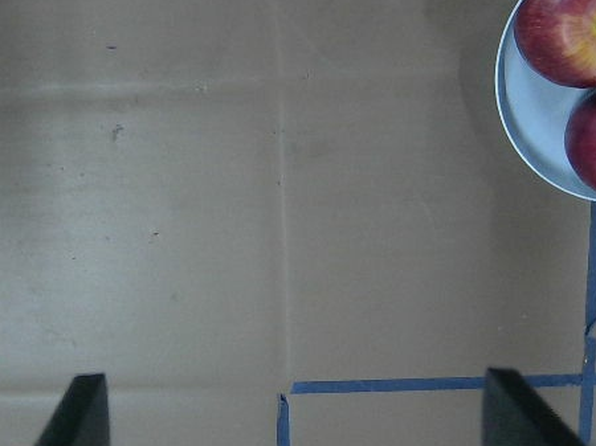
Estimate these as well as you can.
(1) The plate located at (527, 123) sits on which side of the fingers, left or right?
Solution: right
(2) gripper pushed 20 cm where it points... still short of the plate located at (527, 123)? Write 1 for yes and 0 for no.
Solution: 1
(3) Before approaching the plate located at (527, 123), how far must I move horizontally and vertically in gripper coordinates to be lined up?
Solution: 18.3 cm to the right; 5.9 cm up
